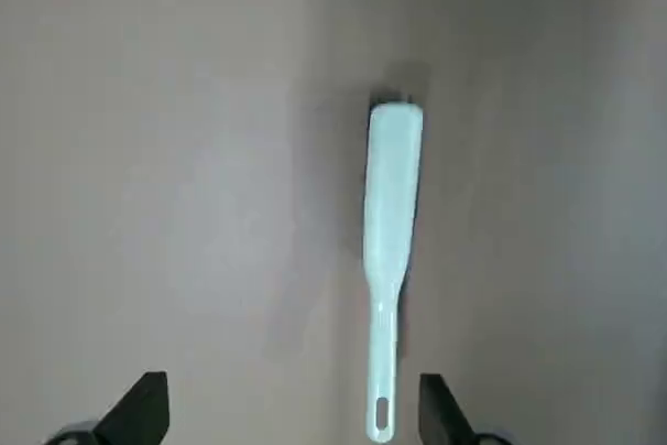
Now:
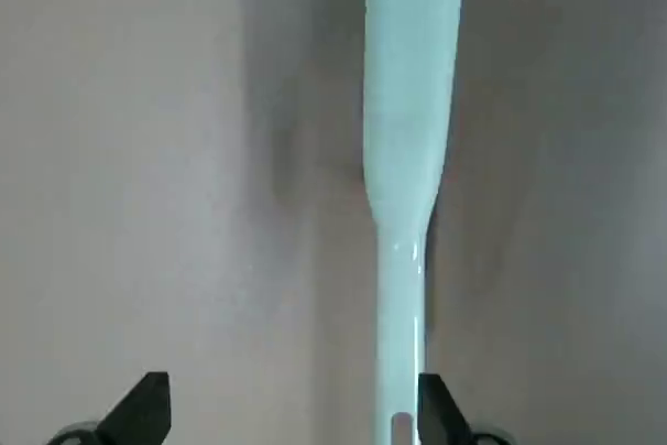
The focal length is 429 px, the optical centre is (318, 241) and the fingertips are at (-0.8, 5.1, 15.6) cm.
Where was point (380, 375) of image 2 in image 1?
[370, 377]
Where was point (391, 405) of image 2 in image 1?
[376, 393]
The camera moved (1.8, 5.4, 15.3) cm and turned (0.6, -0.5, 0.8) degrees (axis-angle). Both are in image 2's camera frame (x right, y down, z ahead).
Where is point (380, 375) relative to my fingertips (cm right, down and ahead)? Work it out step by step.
Same point in image 1: (370, 377)
Lens distortion: small
With the camera's turn undone = (370, 377) rotated by (-0.6, 0.5, -0.8) degrees = (376, 381)
Shift in y = 381 − 375 = 6 px, too small to triangulate
Depth by eye ≈ 24.0 cm
Right of the camera = (x − centre x) × depth / focal length = (380 − 318) × 24.0 / 429 = 3.5 cm
Down from the camera = (y − centre y) × depth / focal length = (375 − 241) × 24.0 / 429 = 7.5 cm
Offset = (right, down, depth) − fingertips = (3.5, 7.5, 24.0) − (-0.8, 5.1, 15.6) = (4.3, 2.4, 8.4) cm
If I closed now, would that point be between the fingertips? no
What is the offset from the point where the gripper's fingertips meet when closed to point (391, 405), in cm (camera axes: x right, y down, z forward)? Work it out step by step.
Same point in image 1: (376, 393)
Lens distortion: small
With the camera's turn undone = (376, 393) rotated by (-0.6, 0.5, -0.8) degrees = (382, 397)
Shift in x = 382 − 391 = -9 px, too small to triangulate
Depth by eye ≈ 24.1 cm
Right of the camera = (x − centre x) × depth / focal length = (391 − 318) × 24.1 / 429 = 4.1 cm
Down from the camera = (y − centre y) × depth / focal length = (405 − 241) × 24.1 / 429 = 9.2 cm
Offset = (right, down, depth) − fingertips = (4.1, 9.2, 24.1) − (-0.8, 5.1, 15.6) = (4.9, 4.1, 8.5) cm
If I closed now, would that point be between the fingertips? no
